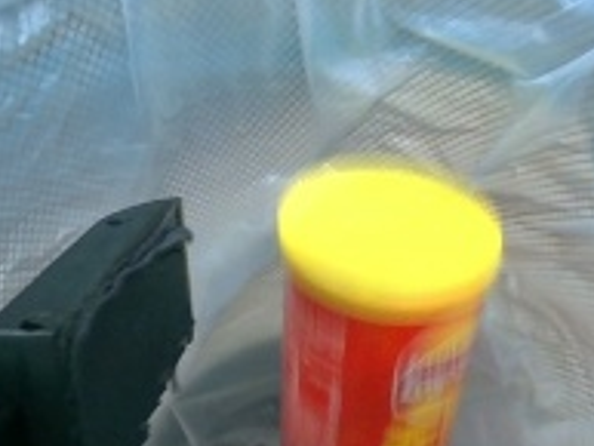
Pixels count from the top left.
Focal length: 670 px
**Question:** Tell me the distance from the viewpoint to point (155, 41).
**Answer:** About 20.4cm

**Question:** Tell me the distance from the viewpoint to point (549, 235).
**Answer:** About 23.0cm

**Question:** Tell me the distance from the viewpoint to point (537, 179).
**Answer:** About 22.6cm

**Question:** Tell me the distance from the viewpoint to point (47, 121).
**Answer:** About 19.8cm

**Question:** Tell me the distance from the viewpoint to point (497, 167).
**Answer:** About 23.6cm

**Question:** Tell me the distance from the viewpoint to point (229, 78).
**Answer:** About 22.5cm

